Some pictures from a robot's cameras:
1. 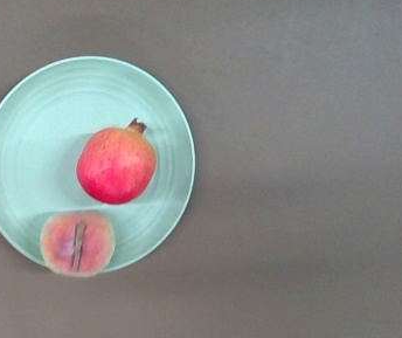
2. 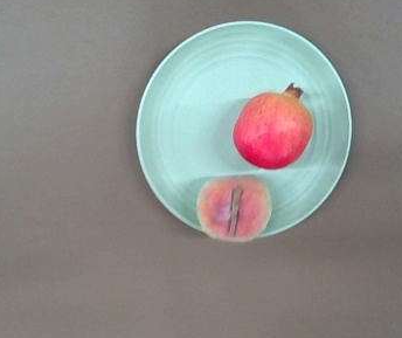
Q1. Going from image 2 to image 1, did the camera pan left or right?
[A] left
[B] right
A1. B

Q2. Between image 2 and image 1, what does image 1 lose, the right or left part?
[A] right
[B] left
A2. B

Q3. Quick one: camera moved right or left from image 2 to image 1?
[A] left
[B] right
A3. B

